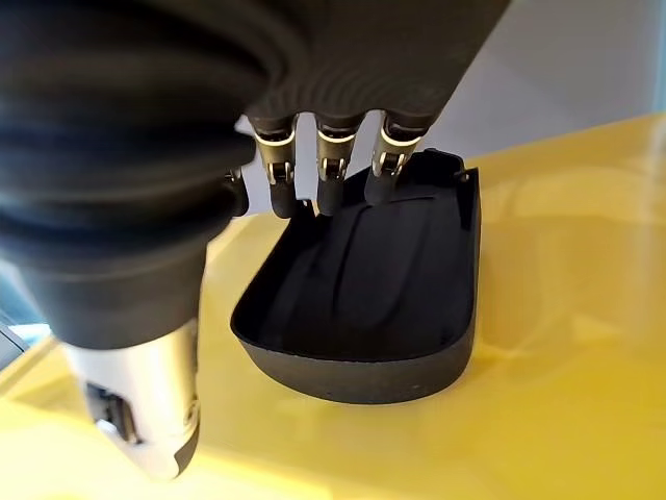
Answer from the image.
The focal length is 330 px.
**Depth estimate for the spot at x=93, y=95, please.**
4.4cm.

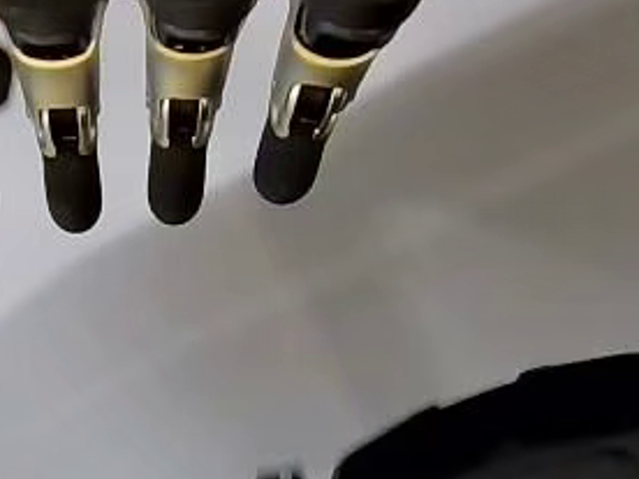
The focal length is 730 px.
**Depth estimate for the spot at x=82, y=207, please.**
18.4cm.

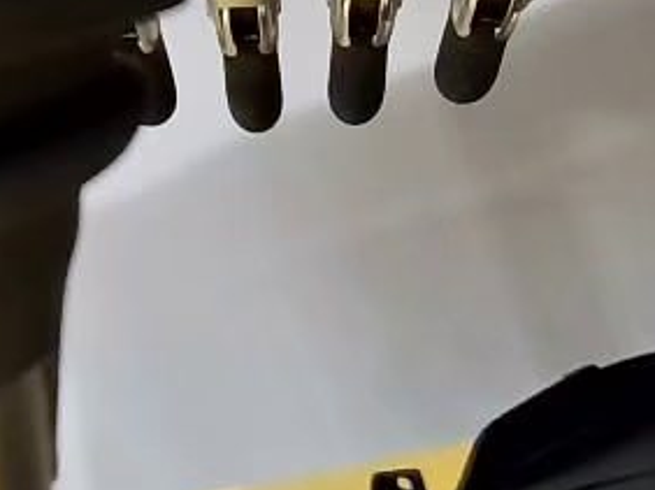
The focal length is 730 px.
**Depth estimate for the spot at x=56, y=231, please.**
7.0cm.

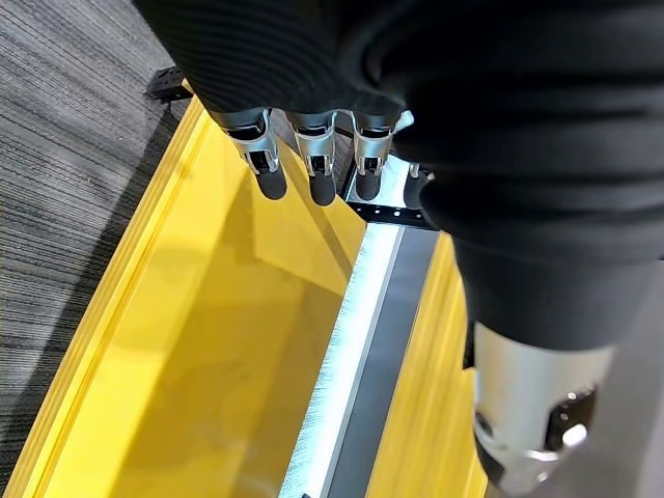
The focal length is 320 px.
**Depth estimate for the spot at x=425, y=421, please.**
16.0cm.

